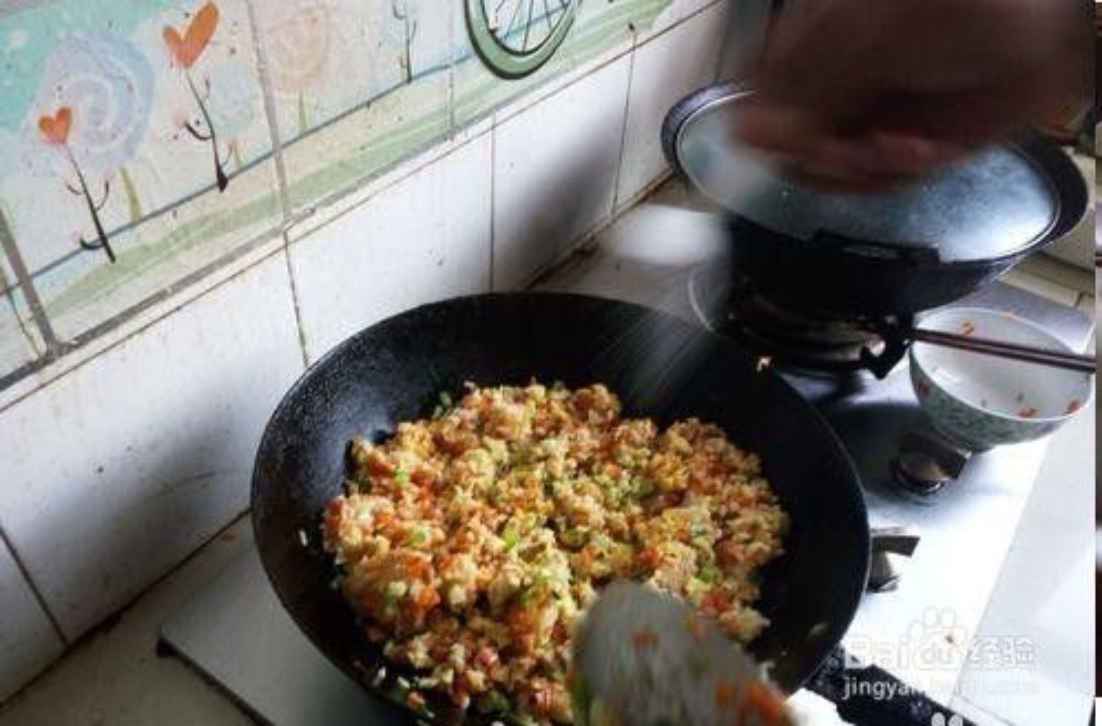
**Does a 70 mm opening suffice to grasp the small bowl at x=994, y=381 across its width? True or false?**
False

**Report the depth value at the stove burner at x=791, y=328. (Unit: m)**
~0.928 m

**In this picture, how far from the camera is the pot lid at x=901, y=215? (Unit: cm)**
~86.5 cm

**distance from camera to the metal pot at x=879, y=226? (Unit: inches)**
~33.6 in

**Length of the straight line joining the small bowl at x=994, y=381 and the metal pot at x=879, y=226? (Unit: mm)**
~160 mm

